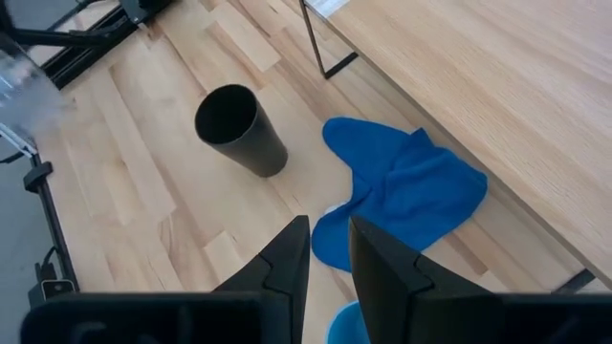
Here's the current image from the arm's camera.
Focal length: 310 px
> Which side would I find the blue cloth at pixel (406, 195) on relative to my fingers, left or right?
Right!
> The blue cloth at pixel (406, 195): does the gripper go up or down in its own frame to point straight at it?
It's down in the gripper's frame.
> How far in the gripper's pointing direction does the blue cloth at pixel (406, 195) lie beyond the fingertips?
Something like 24.1 cm.
